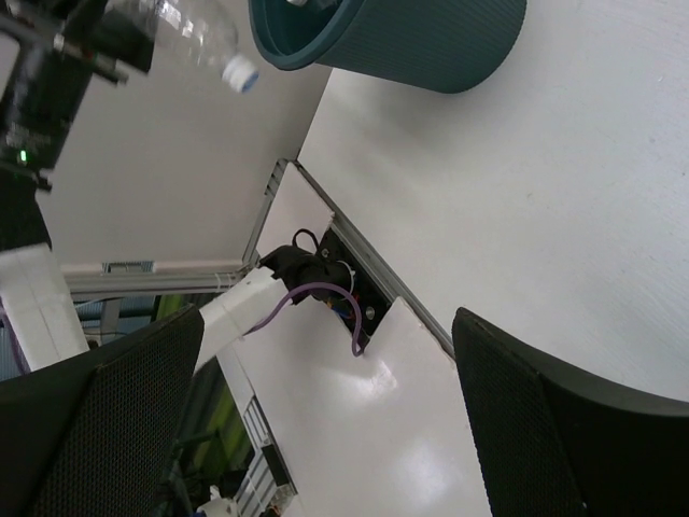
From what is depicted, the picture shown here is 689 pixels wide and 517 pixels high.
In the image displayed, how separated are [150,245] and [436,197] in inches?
23.46

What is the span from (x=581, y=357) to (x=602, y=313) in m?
0.049

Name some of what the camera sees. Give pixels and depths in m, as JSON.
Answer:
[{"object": "bin", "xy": [431, 43], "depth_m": 0.412}, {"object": "held bottle", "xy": [199, 38], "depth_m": 0.397}]

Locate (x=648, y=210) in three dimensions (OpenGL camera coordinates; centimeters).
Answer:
(27.9, 5.0, -38.3)

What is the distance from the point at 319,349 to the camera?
782 millimetres

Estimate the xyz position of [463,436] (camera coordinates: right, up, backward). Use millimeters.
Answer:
(151, -218, -533)

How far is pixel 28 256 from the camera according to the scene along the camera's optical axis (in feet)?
1.336

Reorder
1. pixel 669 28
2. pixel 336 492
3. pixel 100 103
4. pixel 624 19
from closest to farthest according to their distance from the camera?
pixel 669 28 → pixel 624 19 → pixel 100 103 → pixel 336 492

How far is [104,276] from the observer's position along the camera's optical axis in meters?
0.817

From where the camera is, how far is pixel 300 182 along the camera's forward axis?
2.700 ft

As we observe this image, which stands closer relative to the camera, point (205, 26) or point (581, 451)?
point (581, 451)

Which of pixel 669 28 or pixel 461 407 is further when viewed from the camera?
pixel 461 407

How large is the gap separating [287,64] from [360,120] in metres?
0.330

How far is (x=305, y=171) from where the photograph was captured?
82.9cm

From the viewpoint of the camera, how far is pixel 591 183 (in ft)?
1.378

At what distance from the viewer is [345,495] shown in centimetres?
72.6

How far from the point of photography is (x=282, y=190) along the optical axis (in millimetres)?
874

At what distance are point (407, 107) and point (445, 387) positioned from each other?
15.68 inches
